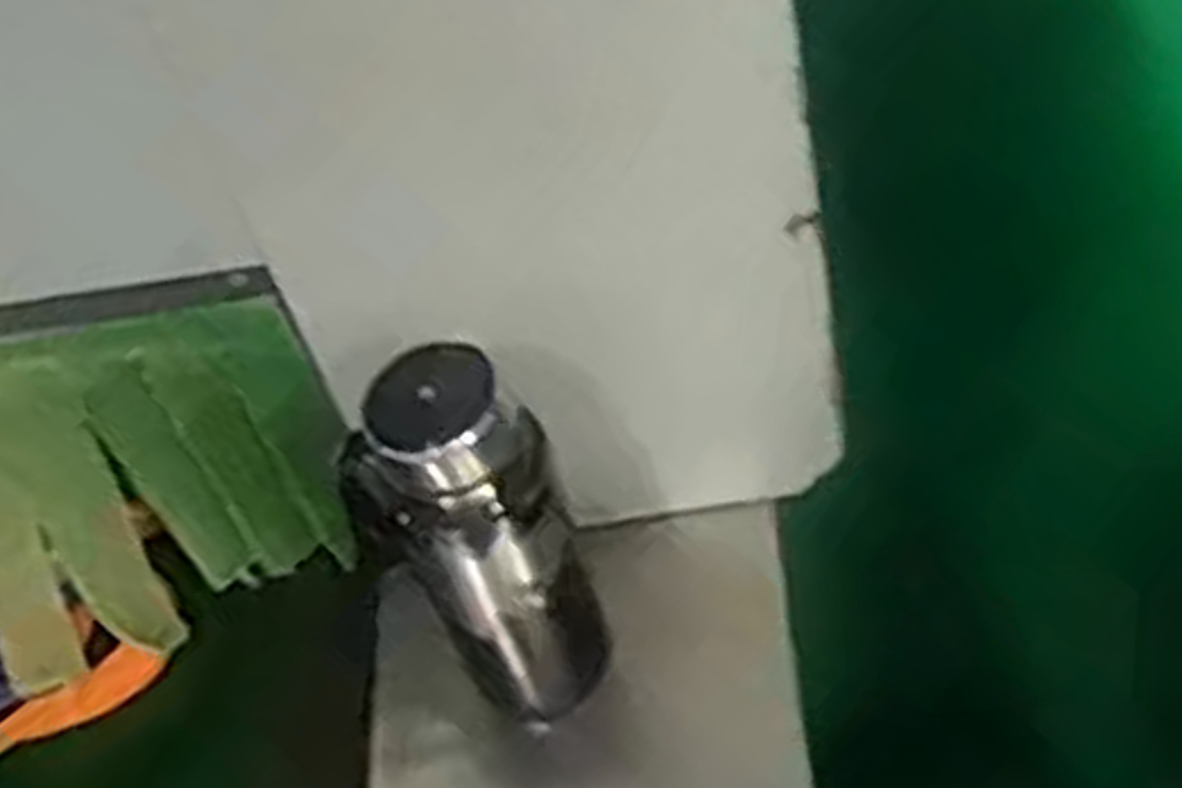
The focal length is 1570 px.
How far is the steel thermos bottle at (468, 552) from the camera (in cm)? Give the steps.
Opposite edges: (374, 376), (600, 683)
Physical size ≈ 19.6 cm
Size in pixels = sqrt((600 - 374)^2 + (683 - 376)^2) = 381 px
Distance from the camera = focal length * physical size / size in pixels = 1570 * 19.6 / 381 = 80.8 cm
